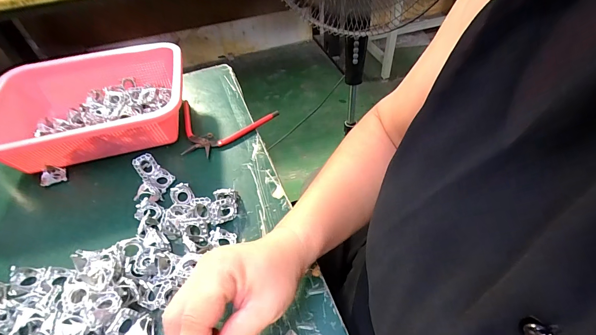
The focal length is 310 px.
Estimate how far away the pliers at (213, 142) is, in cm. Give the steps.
Opposite edges: (182, 104), (279, 114)
Physical size parallel to the image plane ≈ 14.8 cm
Apparent size = √((279 − 182)² + (114 − 104)²) = 98 px
Distance from the camera = focal length × physical size / apparent size = 310 × 14.8 / 98 = 46.8 cm
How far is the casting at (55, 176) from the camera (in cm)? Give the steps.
Opposite edges: (40, 178), (67, 178)
Physical size parallel to the image plane ≈ 3.8 cm
Apparent size = 67 − 40 = 27 px
Distance from the camera = focal length × physical size / apparent size = 310 × 3.8 / 27 = 43.6 cm
